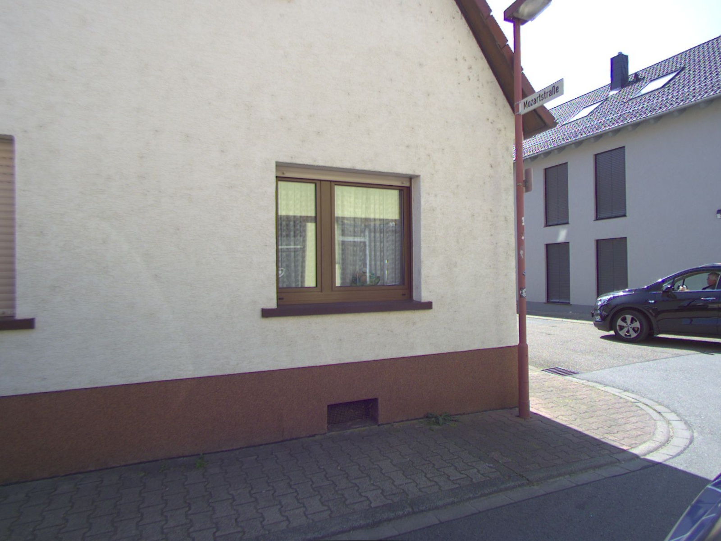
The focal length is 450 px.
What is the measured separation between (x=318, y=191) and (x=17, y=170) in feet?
8.01

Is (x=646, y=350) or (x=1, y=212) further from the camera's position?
(x=646, y=350)

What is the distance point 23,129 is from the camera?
3345 mm

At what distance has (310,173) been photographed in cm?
445

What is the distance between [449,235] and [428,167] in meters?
0.75

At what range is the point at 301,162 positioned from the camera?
4221mm

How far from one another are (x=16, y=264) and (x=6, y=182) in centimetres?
64

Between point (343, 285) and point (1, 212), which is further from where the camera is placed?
point (343, 285)

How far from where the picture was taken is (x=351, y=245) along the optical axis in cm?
491

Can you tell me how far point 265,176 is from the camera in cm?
409

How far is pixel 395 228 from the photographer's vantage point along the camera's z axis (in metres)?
5.16

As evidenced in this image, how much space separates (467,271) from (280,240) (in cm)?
209

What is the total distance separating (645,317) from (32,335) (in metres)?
10.2

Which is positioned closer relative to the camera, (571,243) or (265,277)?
(265,277)

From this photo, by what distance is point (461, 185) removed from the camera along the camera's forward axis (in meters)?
4.99

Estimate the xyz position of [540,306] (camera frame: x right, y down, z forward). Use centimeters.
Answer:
(713, 137, 1774)

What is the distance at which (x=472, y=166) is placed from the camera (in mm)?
5073

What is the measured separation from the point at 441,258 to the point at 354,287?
39.9 inches

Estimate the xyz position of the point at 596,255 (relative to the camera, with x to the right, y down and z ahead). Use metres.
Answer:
(8.16, -0.50, 15.41)

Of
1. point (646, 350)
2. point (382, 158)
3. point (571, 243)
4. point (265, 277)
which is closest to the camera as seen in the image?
point (265, 277)

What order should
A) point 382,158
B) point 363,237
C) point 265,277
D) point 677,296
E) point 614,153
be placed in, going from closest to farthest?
point 265,277
point 382,158
point 363,237
point 677,296
point 614,153

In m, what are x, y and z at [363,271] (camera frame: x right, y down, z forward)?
(0.04, 0.00, 4.90)

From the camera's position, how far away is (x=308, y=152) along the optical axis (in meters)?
4.27
